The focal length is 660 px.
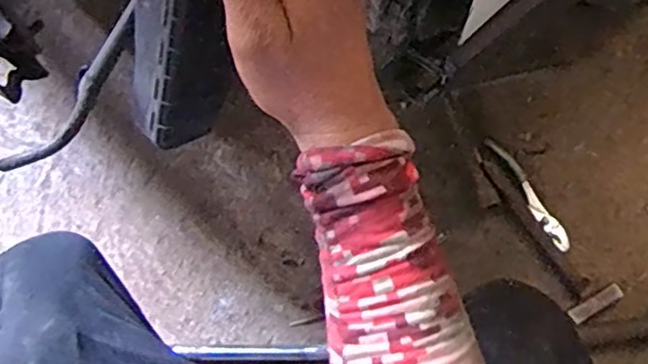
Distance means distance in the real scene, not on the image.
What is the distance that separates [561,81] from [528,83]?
53mm

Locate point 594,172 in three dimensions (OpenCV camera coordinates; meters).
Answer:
(0.408, -0.014, 0.989)

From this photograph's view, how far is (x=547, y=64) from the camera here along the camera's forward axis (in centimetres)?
106.3

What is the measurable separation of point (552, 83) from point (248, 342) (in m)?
0.624

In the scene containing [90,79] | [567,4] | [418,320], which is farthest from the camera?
[567,4]

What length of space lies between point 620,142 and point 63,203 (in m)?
0.864

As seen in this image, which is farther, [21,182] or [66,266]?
[21,182]

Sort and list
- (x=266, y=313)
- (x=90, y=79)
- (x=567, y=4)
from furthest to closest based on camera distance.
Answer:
(x=567, y=4) → (x=266, y=313) → (x=90, y=79)

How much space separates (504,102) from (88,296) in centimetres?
70.5

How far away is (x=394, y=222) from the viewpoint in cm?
31.2

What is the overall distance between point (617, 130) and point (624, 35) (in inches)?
7.26

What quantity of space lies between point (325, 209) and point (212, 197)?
0.706 metres

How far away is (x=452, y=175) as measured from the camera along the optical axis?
976 mm

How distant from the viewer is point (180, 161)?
1.024 m

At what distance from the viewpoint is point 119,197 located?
3.299 feet

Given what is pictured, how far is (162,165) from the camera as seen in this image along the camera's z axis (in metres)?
1.023

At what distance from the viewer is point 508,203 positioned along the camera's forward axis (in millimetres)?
952

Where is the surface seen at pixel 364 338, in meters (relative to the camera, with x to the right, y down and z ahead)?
(0.020, 0.076, 0.319)

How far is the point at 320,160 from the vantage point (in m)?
0.309

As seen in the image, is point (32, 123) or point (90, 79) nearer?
point (90, 79)

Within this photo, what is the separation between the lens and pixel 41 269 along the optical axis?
0.613 metres

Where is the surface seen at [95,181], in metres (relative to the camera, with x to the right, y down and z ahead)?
(-0.355, -0.001, 1.020)

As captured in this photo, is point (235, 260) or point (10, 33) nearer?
point (10, 33)
